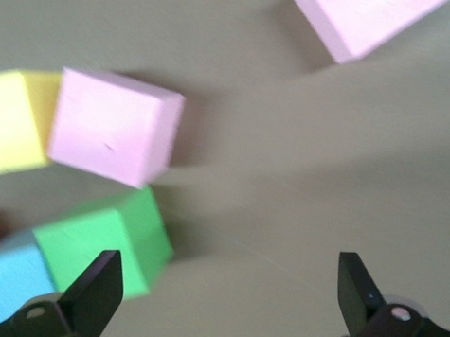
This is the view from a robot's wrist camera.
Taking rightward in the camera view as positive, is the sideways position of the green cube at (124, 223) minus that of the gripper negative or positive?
negative
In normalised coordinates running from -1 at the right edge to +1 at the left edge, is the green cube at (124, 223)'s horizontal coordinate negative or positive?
positive
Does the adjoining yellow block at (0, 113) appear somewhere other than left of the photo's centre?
no
